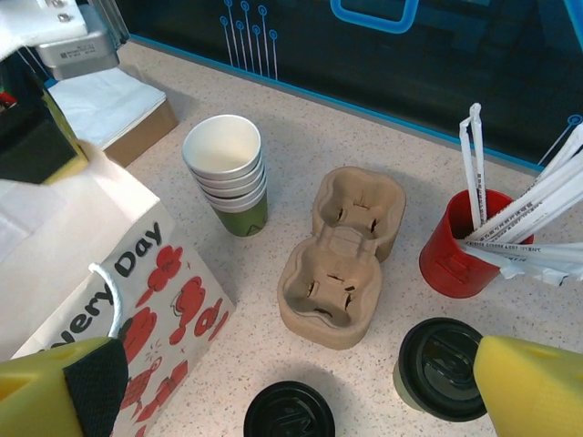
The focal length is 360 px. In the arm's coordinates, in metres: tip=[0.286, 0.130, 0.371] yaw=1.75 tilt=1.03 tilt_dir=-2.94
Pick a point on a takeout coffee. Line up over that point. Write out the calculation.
Takeout coffee: at (444, 367)
Where the gripper would land: (307, 424)
Gap right in the picture ≈ 0.122 m
Gap up in the picture ≈ 0.040 m
Picture right, in the arm's axes = (cos(yaw), sin(yaw)) = (cos(1.75), sin(1.75)) = (-0.178, 0.984)
Picture up, in the arm's axes = (-sin(yaw), cos(yaw)) = (-0.984, -0.178)
Move = gap right × picture right + gap up × picture up = 0.122 × (-0.178, 0.984) + 0.040 × (-0.984, -0.178) = (-0.061, 0.113) m
Target = tip + move = (0.286, 0.130) + (-0.061, 0.113) = (0.225, 0.243) m
Length of the move = √((-0.061)² + 0.113²) = 0.128 m
Lined up to begin with (within 0.02 m)? 0.128 ≥ 0.02, so no
